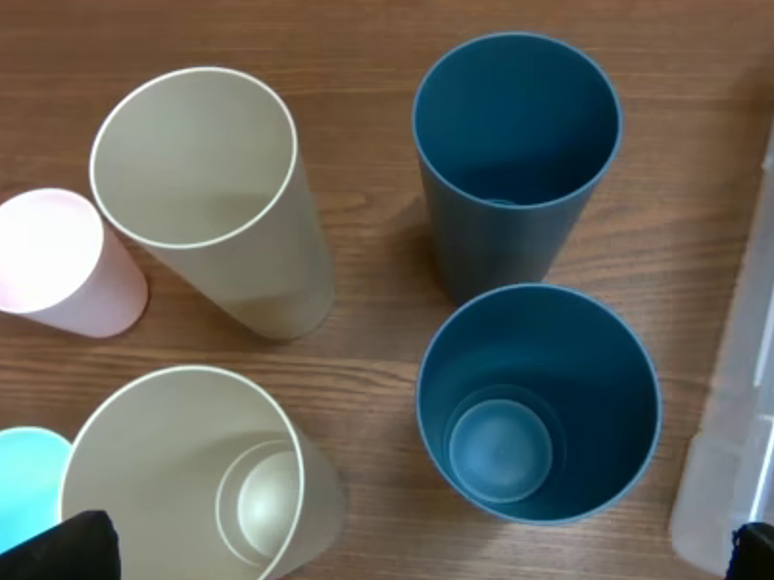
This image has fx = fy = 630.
> Sideways distance, fingertips to the pink cup at 52,271? [cm]
Left by 22.3 centimetres
> What is the depth gap between the gripper fingertips and the pink cup at 52,271, along the approach direction only? [cm]
About 27.1 centimetres
